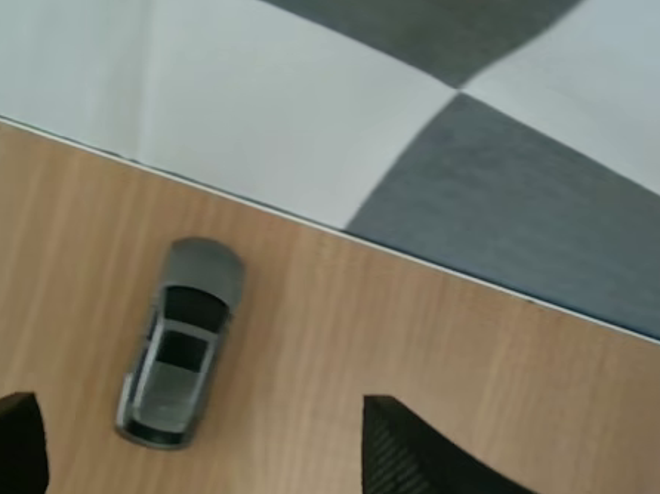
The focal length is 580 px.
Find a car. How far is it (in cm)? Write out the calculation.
Location: (165, 395)
Endpoints: (147, 445), (214, 242)
Apparent size = sqrt((214 - 147)^2 + (445 - 242)^2) = 214 px
Physical size: about 6.6 cm
Distance = focal length * physical size / apparent size = 580 * 6.6 / 214 = 17.9 cm
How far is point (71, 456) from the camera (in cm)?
18.4
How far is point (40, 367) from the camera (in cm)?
18.5
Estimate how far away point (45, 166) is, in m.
0.191
